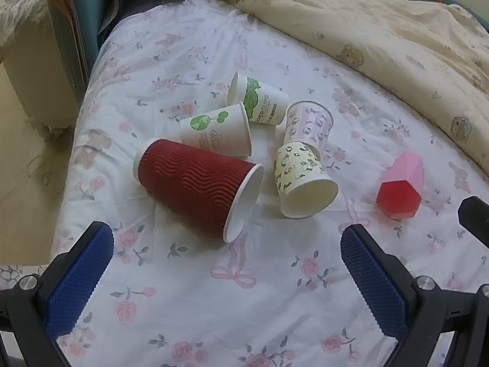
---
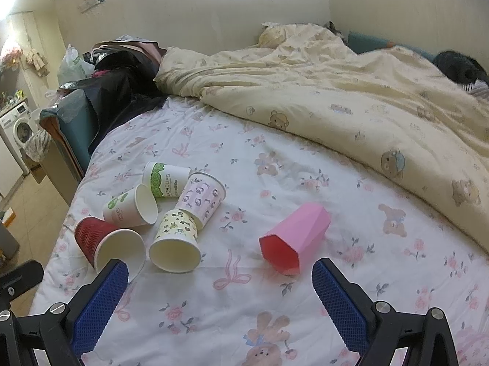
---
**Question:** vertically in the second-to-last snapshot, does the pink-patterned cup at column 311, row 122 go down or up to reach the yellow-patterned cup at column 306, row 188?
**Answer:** down

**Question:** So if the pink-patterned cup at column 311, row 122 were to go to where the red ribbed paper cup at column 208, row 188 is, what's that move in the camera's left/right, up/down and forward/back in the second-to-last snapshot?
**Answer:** left: 12.6 centimetres; down: 6.9 centimetres; back: 9.5 centimetres

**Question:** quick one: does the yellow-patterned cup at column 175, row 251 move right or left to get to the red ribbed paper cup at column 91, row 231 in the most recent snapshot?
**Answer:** left

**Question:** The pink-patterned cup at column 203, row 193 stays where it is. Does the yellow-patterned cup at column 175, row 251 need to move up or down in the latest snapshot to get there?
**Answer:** up

